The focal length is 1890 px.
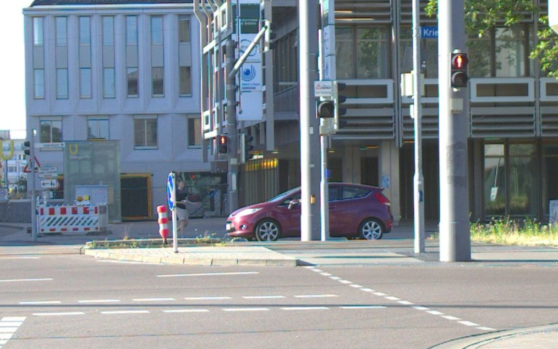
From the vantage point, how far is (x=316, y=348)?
53.6 ft

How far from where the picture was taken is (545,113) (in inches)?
2660

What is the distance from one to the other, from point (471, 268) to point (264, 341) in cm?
1074

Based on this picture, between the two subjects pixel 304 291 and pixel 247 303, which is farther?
pixel 304 291

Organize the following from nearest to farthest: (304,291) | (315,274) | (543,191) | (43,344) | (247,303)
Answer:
(43,344)
(247,303)
(304,291)
(315,274)
(543,191)

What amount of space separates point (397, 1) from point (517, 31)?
260 inches

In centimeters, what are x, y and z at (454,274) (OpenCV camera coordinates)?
(246, 140, 2656)

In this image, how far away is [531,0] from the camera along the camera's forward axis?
222 feet

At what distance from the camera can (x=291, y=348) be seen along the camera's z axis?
642 inches

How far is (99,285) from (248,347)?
8.49m

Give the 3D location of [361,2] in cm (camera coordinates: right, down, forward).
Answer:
(291, -600, 6646)

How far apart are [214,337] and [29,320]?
2732 millimetres

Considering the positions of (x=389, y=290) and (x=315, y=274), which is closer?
(x=389, y=290)

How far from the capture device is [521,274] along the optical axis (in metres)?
26.5

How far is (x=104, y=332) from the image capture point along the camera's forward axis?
18.3 meters

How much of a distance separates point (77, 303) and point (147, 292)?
2035 millimetres

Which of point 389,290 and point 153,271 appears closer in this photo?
point 389,290

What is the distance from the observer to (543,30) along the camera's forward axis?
67823mm

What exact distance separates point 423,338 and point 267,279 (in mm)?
8298

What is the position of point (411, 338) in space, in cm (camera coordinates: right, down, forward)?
(123, 152, 1763)

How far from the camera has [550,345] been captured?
16.6 meters

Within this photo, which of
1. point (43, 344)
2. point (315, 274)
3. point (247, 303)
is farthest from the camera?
point (315, 274)

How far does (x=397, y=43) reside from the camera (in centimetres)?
6731
